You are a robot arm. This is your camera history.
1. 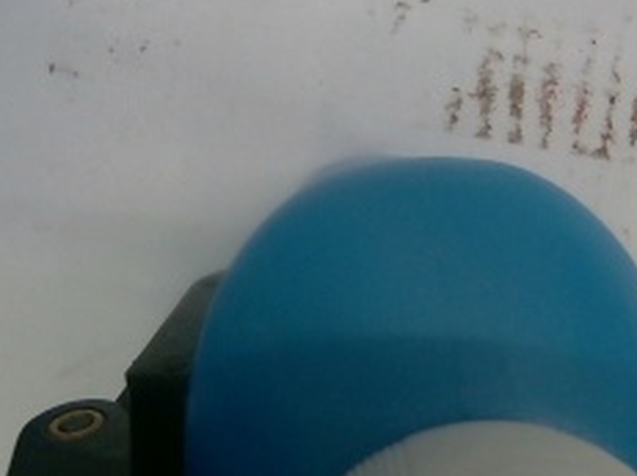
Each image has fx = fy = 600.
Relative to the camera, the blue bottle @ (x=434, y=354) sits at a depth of 2.7 in.
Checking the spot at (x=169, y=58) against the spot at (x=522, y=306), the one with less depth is the spot at (x=522, y=306).
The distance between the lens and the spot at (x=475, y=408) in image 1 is 2.6 in.
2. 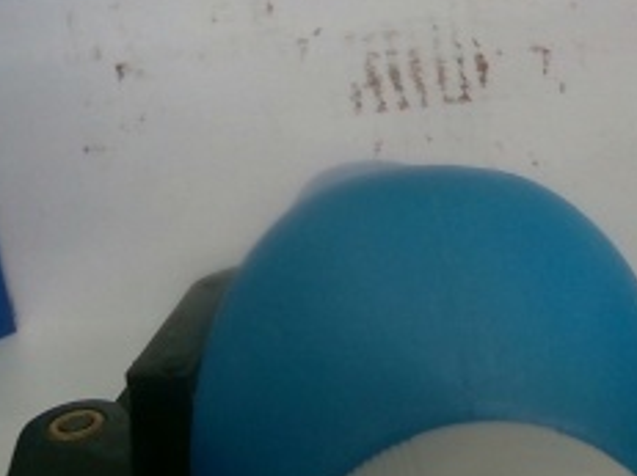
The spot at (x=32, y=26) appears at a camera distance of 12.0 in.
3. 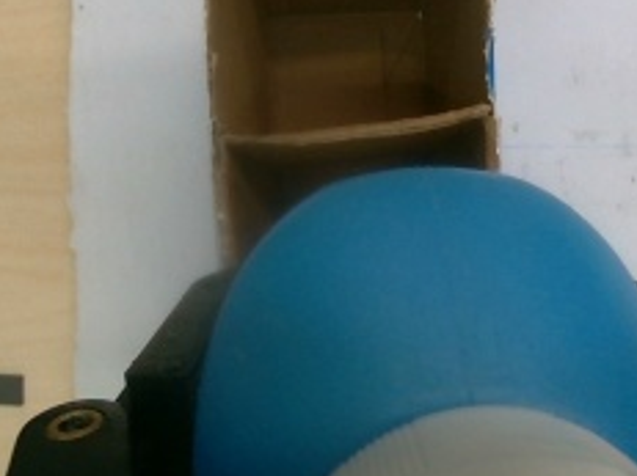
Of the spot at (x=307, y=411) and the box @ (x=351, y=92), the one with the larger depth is the box @ (x=351, y=92).
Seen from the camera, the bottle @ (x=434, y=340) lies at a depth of 2.7 in.
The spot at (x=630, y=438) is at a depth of 2.6 in.
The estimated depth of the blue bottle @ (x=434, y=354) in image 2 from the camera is 2.7 in.
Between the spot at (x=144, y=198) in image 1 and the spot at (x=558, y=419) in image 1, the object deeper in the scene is the spot at (x=144, y=198) in image 1.
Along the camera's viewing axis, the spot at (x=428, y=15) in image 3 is 13.7 in out.
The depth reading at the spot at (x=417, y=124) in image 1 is 8.3 in.
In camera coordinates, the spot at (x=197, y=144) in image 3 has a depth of 15.2 in.
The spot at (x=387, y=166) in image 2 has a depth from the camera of 12.3 in.
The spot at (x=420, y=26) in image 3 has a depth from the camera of 14.5 in.
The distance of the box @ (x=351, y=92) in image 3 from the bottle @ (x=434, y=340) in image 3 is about 12.6 in.
